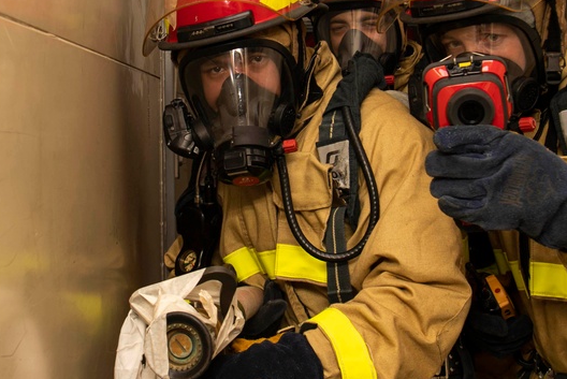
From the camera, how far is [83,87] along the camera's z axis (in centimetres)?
137

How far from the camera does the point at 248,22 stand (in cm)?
169

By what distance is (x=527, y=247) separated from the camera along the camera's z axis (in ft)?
5.37

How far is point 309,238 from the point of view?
1676mm

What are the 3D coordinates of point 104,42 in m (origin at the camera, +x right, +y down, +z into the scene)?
(-0.41, -0.34, 1.58)

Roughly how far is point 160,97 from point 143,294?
159 cm

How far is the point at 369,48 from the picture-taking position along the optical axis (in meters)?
2.90

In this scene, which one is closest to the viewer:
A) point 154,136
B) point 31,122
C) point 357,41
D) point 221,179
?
point 31,122

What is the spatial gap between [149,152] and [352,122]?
3.16 feet

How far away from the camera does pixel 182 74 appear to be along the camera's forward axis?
1.81 meters

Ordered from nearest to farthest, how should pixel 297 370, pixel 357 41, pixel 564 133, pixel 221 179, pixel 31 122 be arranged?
1. pixel 31 122
2. pixel 297 370
3. pixel 564 133
4. pixel 221 179
5. pixel 357 41

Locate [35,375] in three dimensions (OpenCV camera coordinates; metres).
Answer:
(-0.37, 0.28, 1.06)

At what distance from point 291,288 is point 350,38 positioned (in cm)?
149

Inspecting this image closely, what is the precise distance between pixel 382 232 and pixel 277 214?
41cm

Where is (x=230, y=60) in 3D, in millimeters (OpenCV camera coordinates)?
(-132, -324, 1714)

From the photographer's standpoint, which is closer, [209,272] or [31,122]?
[31,122]

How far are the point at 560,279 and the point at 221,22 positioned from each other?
1.01 m

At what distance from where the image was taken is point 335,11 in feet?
9.74

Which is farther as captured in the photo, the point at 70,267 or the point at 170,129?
the point at 170,129

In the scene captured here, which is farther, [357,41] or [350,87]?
[357,41]

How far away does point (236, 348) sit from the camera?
1.33 m

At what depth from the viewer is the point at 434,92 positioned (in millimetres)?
1392

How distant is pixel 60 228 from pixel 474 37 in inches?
43.6
